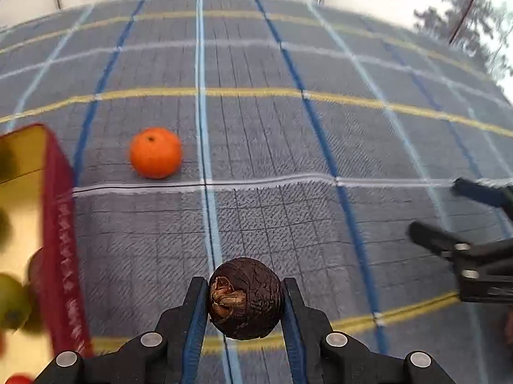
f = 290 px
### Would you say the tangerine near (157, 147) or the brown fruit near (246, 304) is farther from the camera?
The tangerine is further.

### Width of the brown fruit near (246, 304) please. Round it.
That'd be about 3 cm.

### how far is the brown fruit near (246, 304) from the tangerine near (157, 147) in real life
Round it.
The distance is about 13 cm.

